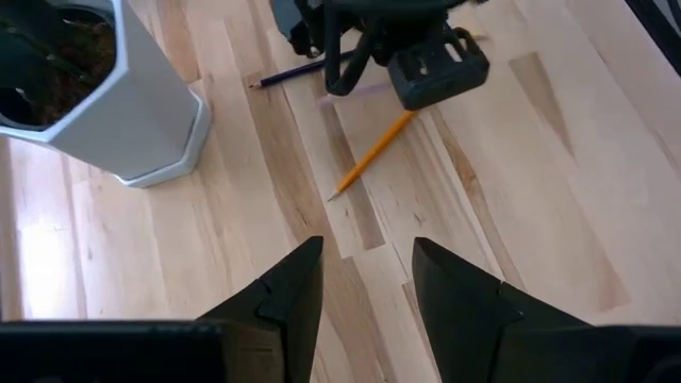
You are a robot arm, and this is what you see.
nearest to tool tip (the orange pencil at (355,173) vs the dark pencil at (313,67)): the orange pencil
